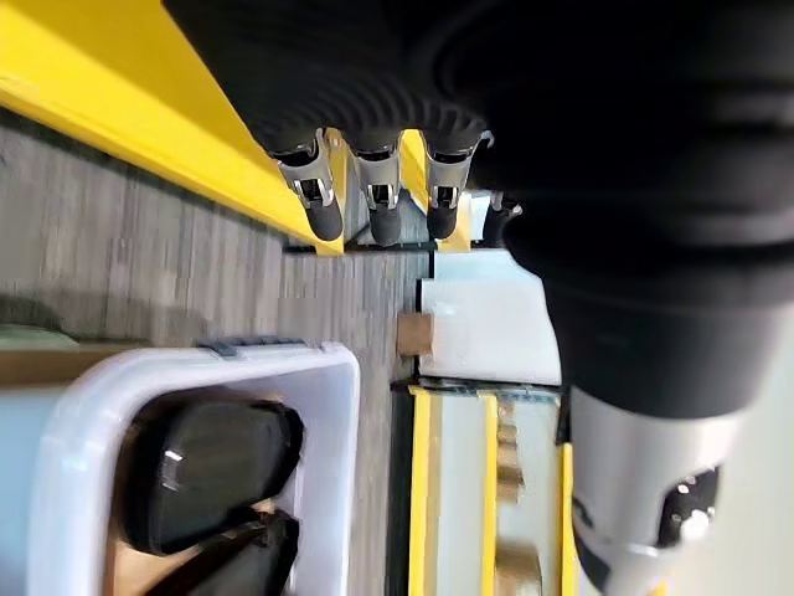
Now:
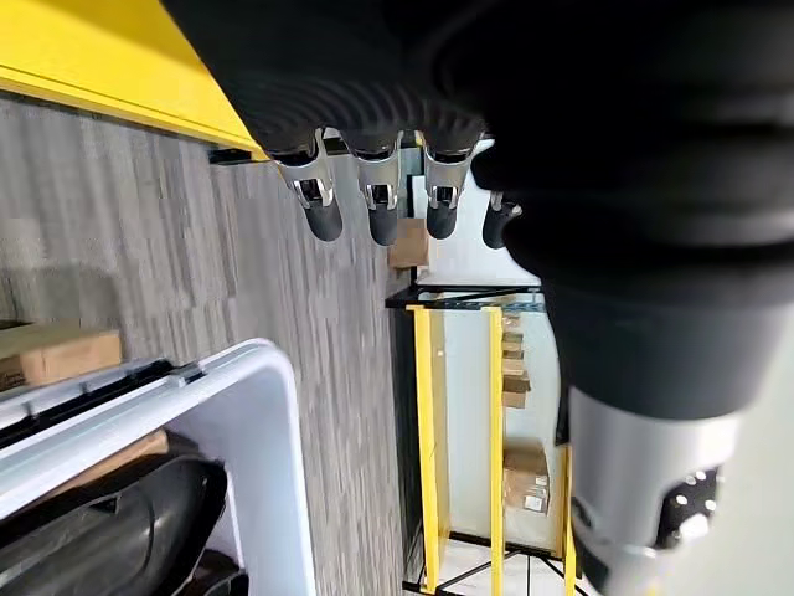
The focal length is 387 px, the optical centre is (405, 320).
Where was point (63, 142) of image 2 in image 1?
[202, 227]
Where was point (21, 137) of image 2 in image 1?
[180, 221]
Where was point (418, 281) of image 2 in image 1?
[421, 369]
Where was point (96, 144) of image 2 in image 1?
[219, 231]
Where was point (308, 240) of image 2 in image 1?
[337, 320]
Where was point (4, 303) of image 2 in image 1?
[143, 326]
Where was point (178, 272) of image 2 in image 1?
[247, 327]
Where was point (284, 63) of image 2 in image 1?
on the gripper
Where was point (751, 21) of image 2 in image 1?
on the gripper
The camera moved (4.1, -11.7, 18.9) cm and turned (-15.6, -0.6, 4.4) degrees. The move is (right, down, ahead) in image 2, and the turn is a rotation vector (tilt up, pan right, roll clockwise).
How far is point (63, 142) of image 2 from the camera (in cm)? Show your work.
Same point in image 1: (202, 227)
Lens distortion: small
With the camera's turn undone = (202, 227) rotated by (15.6, 0.6, -4.4) degrees = (175, 124)
Shift in x = 175 - 63 = 112 px
Pixels from centre = 175 - 405 = -230 px
Depth = (focal length * move right - pixels from centre * move ahead) / shift = (387 * 4.1 - (-230) * 18.9) / 112 = (1586.7 - (-4347)) / 112 = 5933.7 / 112 = 53.0 cm
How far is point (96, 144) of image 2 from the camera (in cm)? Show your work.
Same point in image 1: (219, 231)
Lens distortion: small
With the camera's turn undone = (219, 231) rotated by (15.6, 0.6, -4.4) degrees = (194, 127)
Shift in x = 194 - 96 = 98 px
Pixels from centre = 194 - 405 = -211 px
Depth = (focal length * move right - pixels from centre * move ahead) / shift = (387 * 4.1 - (-211) * 18.9) / 98 = (1586.7 - (-3987.9)) / 98 = 5574.6 / 98 = 56.9 cm
